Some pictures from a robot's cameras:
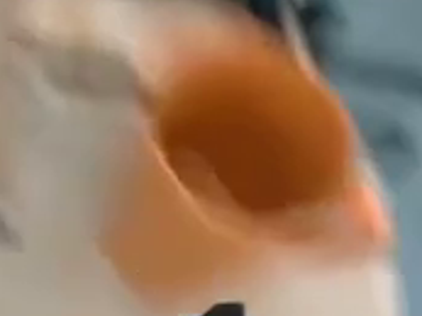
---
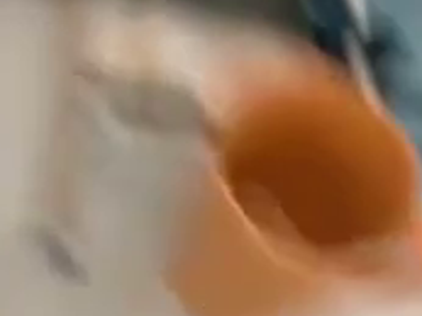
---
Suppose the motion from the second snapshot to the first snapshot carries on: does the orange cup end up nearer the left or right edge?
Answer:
left
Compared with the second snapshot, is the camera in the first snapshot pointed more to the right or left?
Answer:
right
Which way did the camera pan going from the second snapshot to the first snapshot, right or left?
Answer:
right
